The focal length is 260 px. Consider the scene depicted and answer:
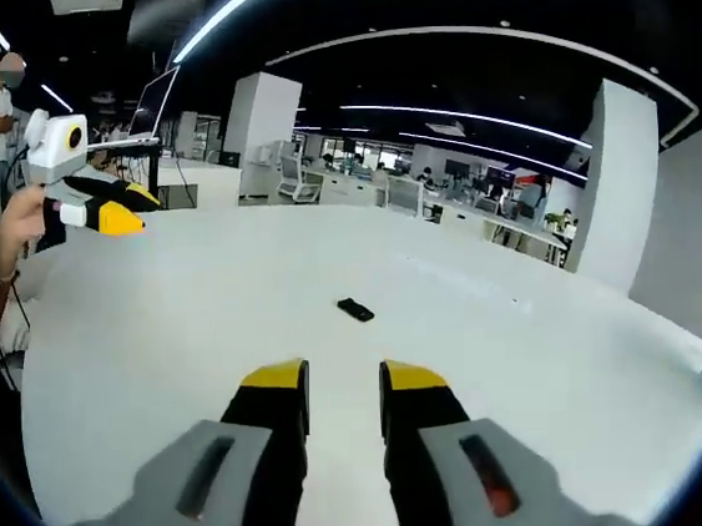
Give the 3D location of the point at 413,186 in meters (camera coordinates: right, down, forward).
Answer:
(0.587, -0.715, 2.363)

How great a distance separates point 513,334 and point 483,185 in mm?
4337

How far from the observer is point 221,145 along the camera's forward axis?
15.198ft

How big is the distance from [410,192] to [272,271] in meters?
2.249

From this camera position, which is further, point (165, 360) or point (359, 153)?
point (359, 153)

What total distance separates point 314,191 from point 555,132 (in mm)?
4064

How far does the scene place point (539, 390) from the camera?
19.4cm

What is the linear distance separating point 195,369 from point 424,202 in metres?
2.662

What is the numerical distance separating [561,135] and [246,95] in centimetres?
566.8

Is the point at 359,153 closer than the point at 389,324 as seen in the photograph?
No

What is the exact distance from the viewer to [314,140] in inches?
195.08

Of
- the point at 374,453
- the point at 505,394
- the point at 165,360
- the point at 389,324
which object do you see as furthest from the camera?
the point at 389,324

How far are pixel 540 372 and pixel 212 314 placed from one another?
359 mm

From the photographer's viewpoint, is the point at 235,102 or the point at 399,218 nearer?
the point at 399,218

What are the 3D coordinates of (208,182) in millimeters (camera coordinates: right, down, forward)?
(-1122, -622, 1802)

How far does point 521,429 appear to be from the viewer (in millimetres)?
151

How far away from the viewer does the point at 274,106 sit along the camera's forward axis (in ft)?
13.572

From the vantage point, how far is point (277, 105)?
13.607 feet

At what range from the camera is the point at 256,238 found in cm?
47.4

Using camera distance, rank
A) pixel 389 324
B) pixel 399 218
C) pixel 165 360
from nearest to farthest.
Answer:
1. pixel 165 360
2. pixel 389 324
3. pixel 399 218

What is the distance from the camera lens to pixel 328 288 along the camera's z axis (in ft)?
1.132

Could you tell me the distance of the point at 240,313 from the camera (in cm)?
25.0

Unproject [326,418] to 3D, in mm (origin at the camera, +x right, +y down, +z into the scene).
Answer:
(-16, 106, 158)
